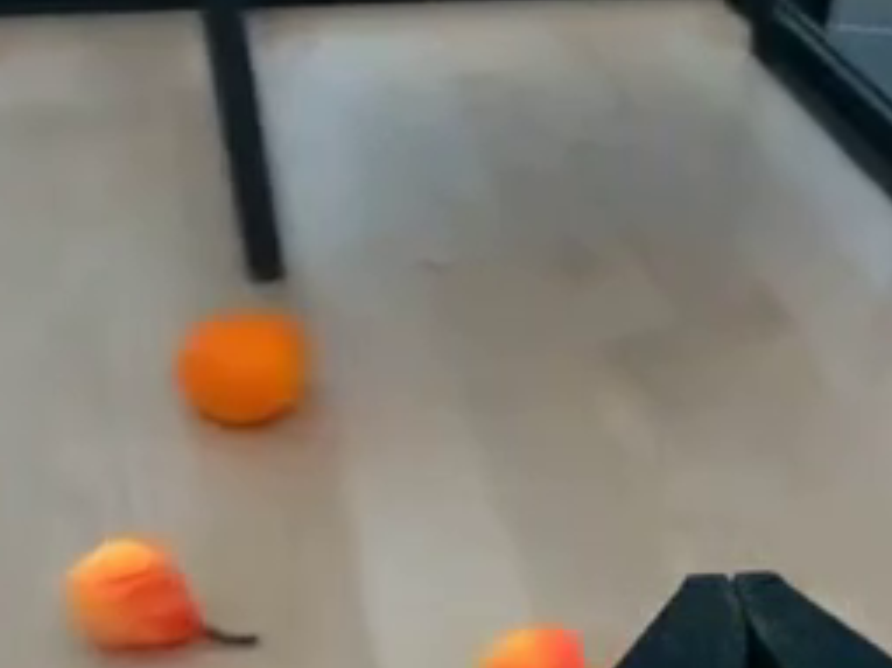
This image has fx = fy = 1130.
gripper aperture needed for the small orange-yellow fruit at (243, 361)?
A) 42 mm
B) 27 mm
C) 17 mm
A
